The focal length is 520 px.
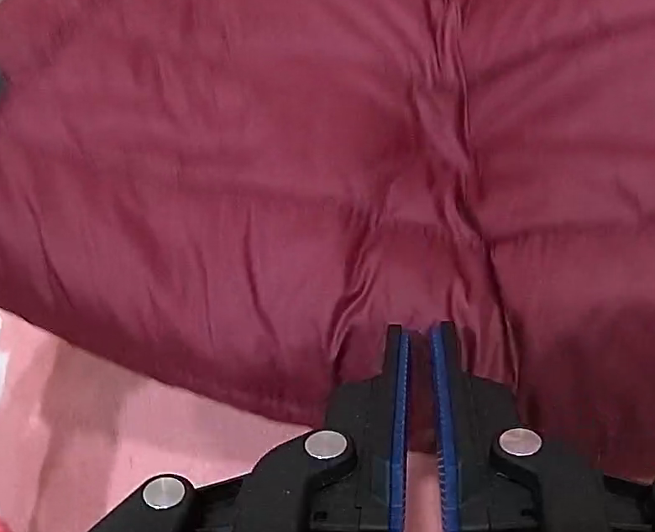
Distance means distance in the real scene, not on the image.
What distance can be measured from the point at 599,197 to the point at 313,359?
0.09m

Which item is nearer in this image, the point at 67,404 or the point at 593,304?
the point at 593,304

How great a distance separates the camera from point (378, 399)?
0.323ft

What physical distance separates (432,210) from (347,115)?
0.176 ft

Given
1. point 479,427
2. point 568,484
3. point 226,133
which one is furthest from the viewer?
point 226,133

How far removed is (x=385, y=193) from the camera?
0.17 metres

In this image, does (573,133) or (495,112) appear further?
(495,112)

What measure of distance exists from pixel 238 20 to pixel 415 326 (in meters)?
0.17

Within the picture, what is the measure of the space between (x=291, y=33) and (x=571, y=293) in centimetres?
16.1

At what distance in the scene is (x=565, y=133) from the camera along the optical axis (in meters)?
0.14

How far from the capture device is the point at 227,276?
0.16 metres

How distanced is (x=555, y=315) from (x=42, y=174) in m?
0.18

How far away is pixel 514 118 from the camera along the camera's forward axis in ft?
0.51

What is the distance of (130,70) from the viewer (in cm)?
20.5

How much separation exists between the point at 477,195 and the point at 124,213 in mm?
118

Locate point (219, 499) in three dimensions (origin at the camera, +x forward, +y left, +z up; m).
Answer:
(0.078, 0.019, -0.038)

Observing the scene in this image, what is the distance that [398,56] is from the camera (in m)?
0.19

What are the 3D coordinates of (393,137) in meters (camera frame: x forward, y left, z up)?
(0.176, -0.022, 0.045)

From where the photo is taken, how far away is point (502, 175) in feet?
0.49

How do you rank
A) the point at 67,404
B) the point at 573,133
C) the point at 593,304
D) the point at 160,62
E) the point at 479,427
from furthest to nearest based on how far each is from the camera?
the point at 67,404, the point at 160,62, the point at 573,133, the point at 593,304, the point at 479,427

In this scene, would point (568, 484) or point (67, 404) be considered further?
point (67, 404)

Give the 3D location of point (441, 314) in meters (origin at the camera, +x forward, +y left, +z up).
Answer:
(0.135, -0.030, -0.013)

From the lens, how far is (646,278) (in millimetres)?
113
